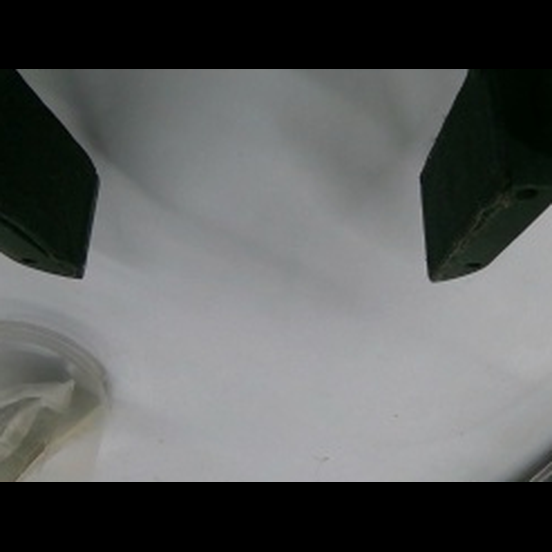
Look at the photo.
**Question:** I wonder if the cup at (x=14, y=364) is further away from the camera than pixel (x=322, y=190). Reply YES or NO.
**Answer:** YES

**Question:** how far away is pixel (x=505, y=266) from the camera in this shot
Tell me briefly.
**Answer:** I'd say 125 mm.

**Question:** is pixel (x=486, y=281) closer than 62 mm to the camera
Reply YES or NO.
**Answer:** NO

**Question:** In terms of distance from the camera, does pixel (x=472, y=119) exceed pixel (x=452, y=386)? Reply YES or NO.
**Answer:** NO

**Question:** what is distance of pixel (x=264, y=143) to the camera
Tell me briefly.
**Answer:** 108 mm.

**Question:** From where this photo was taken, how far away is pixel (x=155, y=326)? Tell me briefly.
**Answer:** Approximately 136 mm.

